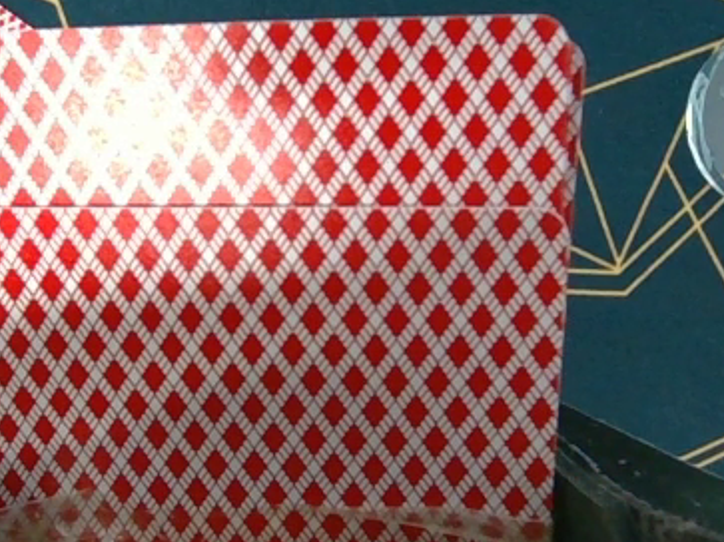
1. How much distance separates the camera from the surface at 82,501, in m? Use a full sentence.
The distance between the lens and the surface at 82,501 is 0.087 m.
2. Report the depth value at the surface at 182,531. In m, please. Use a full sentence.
Looking through the camera, the surface at 182,531 is about 0.088 m away.
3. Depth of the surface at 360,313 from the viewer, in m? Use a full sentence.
From where the picture was taken, the surface at 360,313 is about 0.085 m away.
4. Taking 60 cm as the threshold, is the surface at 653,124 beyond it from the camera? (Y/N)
N
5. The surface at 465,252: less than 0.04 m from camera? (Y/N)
N
